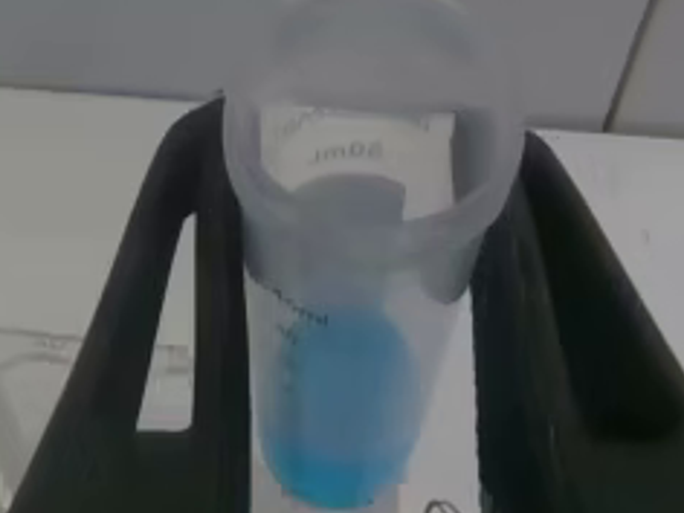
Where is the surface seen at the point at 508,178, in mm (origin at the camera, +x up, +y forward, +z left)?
(9, 106, -18)

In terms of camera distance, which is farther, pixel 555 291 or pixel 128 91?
pixel 128 91

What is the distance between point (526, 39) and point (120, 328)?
0.341 m

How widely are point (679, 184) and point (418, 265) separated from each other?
1.141 feet

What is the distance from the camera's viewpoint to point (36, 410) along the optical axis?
0.328 metres

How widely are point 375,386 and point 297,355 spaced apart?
0.038ft

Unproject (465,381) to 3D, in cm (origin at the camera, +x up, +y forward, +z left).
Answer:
(-4.4, 34.9, -4.4)

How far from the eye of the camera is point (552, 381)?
88 mm

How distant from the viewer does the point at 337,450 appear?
0.458 ft

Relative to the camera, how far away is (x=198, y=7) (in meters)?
0.397

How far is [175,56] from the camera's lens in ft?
1.368

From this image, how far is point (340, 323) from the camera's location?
0.365 ft

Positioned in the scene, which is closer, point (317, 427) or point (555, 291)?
point (555, 291)

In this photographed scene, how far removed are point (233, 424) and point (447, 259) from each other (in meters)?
0.032

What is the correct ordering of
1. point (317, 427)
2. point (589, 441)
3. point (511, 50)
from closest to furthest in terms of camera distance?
point (589, 441), point (317, 427), point (511, 50)

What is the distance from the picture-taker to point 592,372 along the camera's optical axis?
9.1 cm

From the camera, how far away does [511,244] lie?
0.104m

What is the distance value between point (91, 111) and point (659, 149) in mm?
260

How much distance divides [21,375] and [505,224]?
27.1 centimetres

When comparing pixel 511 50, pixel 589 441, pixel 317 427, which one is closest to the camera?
pixel 589 441

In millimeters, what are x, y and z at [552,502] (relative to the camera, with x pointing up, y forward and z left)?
(-20, 79, -17)

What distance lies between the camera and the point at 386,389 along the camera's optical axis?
4.95 inches

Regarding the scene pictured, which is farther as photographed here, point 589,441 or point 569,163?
point 569,163
